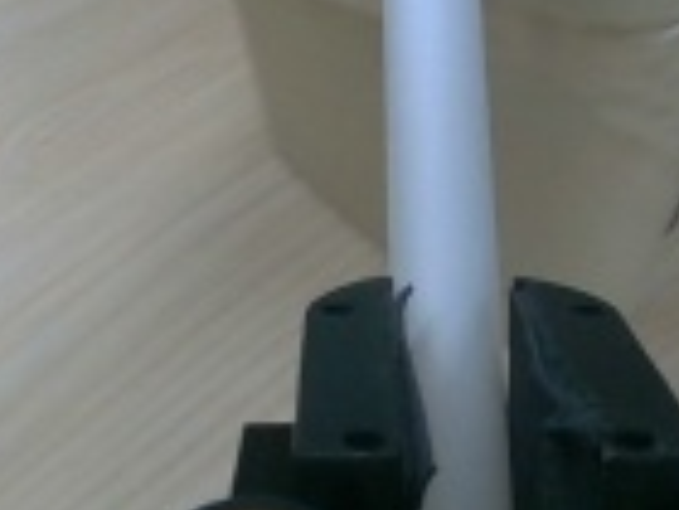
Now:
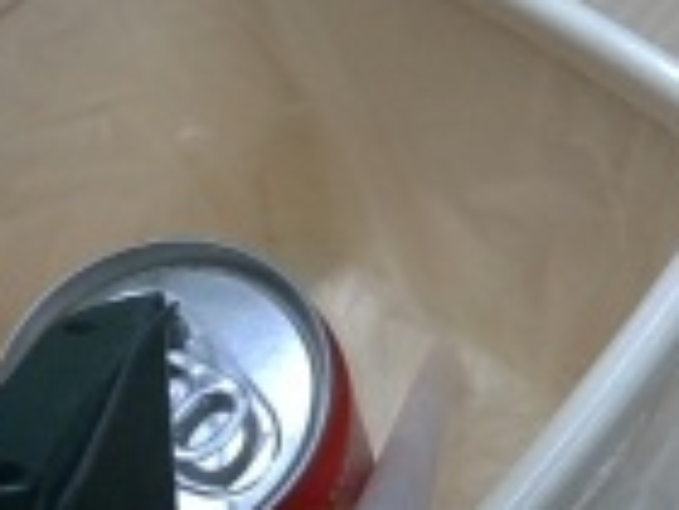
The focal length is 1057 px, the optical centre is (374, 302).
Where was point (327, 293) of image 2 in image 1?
out of view
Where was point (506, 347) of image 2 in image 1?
out of view
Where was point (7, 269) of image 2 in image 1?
out of view
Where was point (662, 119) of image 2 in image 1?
out of view
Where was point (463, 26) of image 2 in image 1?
out of view
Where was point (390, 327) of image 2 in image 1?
hidden
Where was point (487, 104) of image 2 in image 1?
out of view
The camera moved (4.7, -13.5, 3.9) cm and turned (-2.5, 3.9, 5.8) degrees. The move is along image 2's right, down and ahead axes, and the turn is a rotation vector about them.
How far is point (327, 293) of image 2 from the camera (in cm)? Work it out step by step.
In image 1: out of view, so can't triangulate
Depth: about 33.7 cm
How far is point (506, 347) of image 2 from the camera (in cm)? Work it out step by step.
In image 1: out of view, so can't triangulate
Depth: about 30.6 cm
